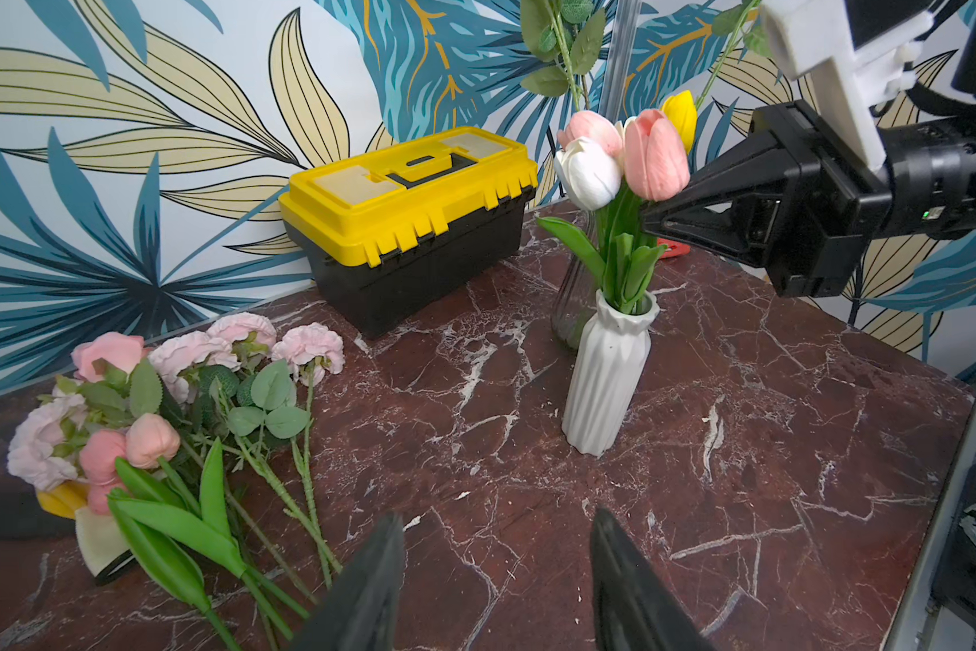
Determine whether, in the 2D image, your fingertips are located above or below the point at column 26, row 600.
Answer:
Above.
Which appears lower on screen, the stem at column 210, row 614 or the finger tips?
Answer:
The stem at column 210, row 614.
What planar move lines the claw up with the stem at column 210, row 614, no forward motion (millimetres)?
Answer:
215 millimetres left, then 238 millimetres down.
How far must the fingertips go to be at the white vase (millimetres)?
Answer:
259 millimetres.
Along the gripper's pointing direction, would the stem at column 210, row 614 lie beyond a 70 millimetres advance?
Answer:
Yes.
